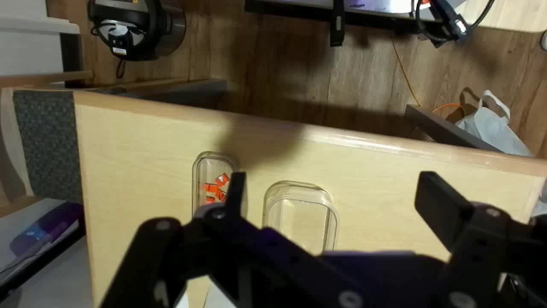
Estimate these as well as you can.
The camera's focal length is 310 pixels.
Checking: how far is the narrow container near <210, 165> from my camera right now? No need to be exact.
Around 63 cm.
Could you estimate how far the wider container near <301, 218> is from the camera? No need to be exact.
63 cm from the camera.
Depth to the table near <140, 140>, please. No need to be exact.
Approximately 65 cm.
